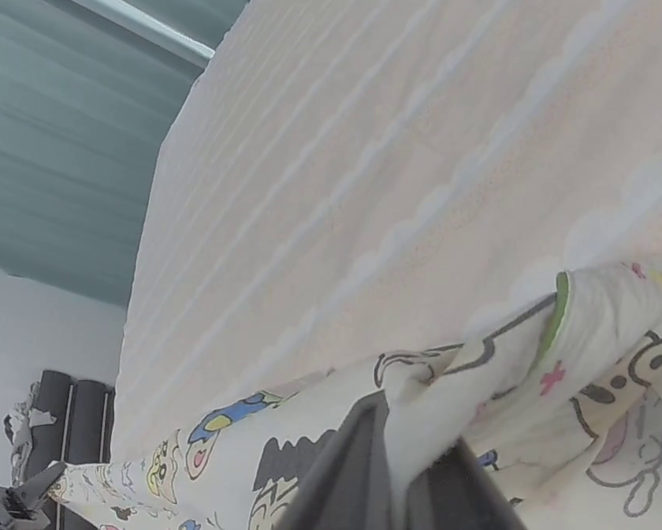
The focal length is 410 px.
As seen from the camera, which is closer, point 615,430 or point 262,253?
point 615,430

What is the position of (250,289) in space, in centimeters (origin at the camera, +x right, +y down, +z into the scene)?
(-7.2, 2.3, 36.6)

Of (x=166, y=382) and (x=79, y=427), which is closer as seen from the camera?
(x=166, y=382)

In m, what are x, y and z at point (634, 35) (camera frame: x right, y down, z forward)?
(0.130, -0.094, 0.127)

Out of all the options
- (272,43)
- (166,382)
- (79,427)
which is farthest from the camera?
(79,427)

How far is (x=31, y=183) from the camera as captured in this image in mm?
1678

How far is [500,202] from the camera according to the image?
0.17 meters

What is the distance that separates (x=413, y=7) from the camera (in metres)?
0.28

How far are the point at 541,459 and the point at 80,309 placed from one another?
98.04 inches

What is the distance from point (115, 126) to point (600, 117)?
73.19 inches

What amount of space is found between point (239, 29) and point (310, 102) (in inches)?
30.18

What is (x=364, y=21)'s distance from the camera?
0.35 m

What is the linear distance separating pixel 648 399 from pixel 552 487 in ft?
0.14

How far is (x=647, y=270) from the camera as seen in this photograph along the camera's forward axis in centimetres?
10.5

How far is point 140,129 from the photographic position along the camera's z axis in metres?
1.63

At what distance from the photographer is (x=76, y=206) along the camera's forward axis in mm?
1833

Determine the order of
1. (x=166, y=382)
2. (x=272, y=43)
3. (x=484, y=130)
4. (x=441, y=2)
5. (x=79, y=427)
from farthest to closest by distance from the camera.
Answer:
(x=79, y=427), (x=272, y=43), (x=166, y=382), (x=441, y=2), (x=484, y=130)

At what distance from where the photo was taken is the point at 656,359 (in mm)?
99

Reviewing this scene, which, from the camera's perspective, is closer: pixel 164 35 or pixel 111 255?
pixel 164 35

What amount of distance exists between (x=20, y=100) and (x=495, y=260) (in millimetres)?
1945

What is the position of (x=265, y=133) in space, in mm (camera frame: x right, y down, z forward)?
(-80, -151, 461)

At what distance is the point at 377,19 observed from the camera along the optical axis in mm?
324
